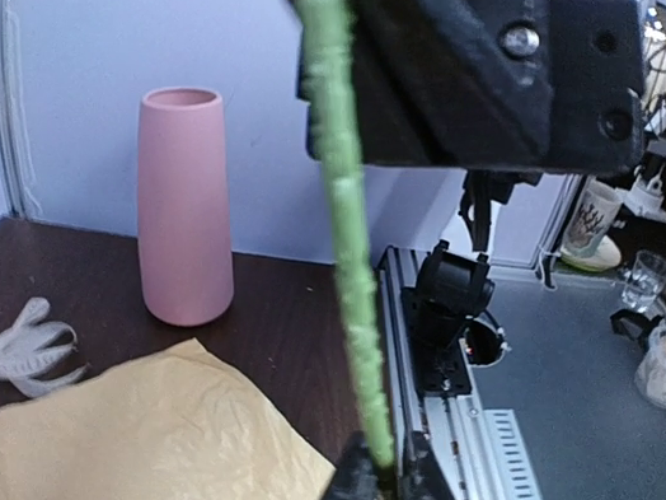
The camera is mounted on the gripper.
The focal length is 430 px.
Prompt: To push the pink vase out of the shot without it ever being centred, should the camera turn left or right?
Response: right

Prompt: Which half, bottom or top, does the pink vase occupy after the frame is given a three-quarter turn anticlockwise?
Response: top

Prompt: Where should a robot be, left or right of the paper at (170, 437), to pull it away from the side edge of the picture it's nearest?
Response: right

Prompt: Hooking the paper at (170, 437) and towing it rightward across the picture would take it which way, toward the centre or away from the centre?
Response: toward the centre

